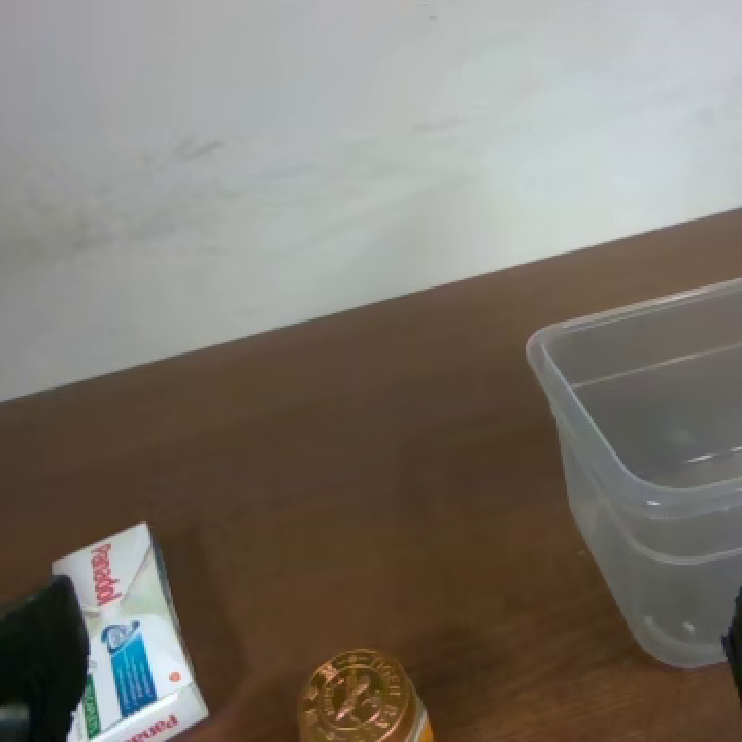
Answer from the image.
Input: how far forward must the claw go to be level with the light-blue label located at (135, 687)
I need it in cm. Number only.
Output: 11.6
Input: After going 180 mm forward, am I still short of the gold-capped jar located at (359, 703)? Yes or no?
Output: No.
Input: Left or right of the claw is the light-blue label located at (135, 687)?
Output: left
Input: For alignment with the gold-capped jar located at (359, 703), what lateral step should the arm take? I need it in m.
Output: left by 0.017
